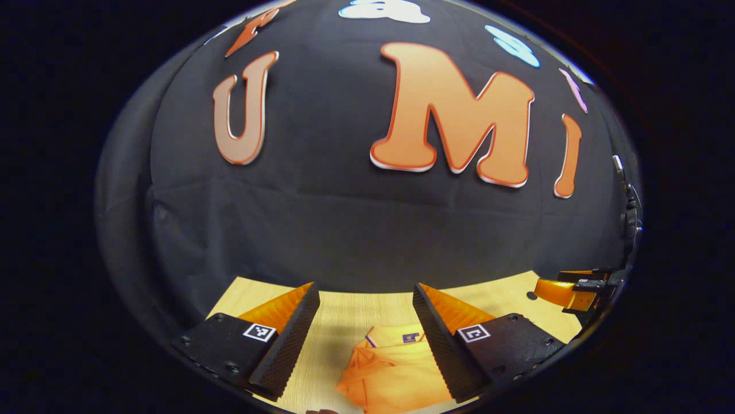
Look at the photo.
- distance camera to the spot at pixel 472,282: 19.0 inches
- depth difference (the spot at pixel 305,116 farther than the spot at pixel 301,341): 7.3 inches
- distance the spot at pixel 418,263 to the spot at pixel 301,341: 14.7 inches
